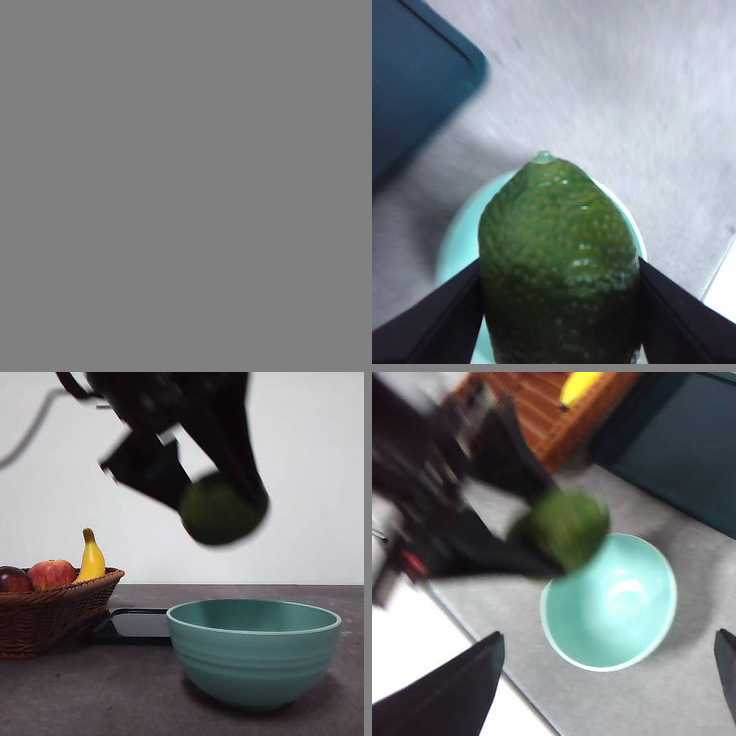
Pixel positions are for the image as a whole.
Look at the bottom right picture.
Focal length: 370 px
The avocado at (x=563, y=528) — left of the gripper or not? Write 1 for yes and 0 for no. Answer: 1
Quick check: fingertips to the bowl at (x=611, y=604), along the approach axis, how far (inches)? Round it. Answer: approximately 9 inches
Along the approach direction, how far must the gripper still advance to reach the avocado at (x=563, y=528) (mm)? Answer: approximately 106 millimeters
